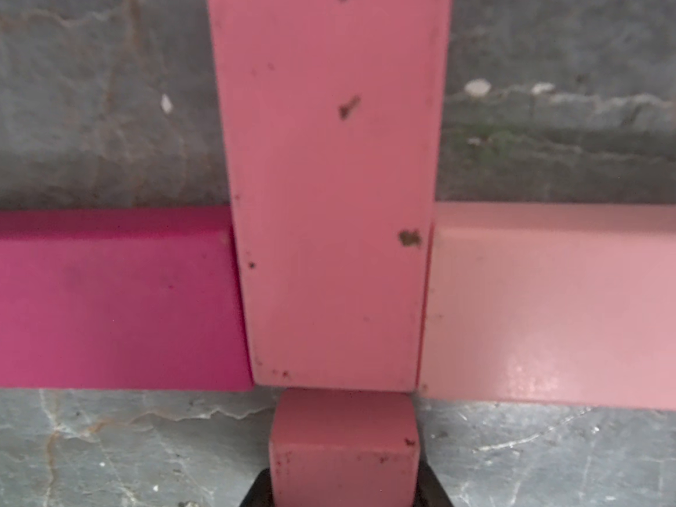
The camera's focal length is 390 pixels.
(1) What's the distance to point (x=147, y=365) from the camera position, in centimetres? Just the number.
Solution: 6.8
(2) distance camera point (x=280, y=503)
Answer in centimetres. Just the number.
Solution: 7.5
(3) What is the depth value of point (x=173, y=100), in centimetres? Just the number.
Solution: 6.7
